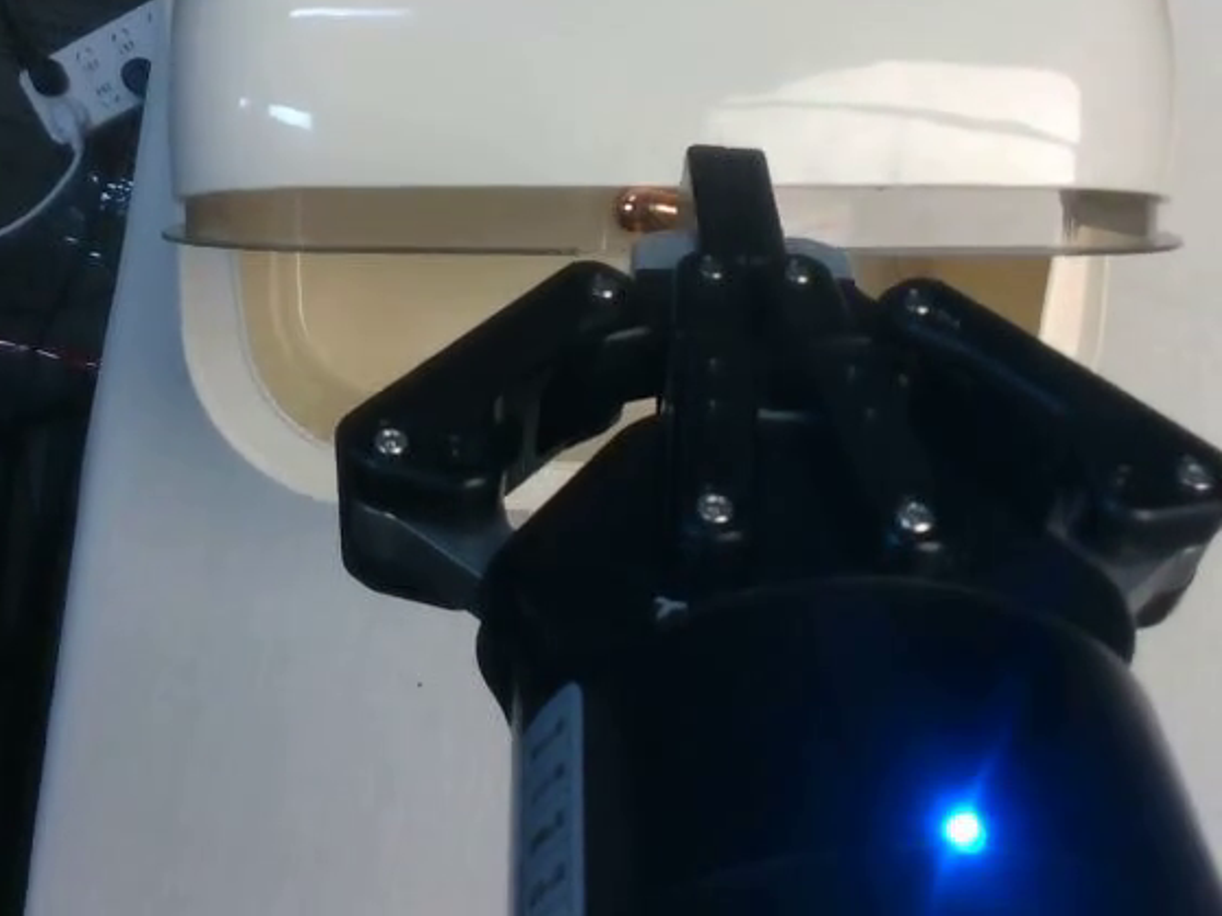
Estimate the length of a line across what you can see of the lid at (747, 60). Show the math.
Real span ≈ 28.3 cm
Opposite edges: (173, 60), (1168, 60)
Span in the image = 1168 - 173 = 995 px
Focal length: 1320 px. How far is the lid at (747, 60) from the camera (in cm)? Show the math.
Depth = focal length · real span / span in the image = 1320 · 28.3 / 995 = 37.5 cm
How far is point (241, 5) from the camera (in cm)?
37.7
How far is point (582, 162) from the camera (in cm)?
36.9
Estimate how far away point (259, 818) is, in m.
0.686
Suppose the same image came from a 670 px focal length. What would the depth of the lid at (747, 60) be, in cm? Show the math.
Depth = focal length · real span / span in the image = 670 · 28.3 / 995 = 19.1 cm
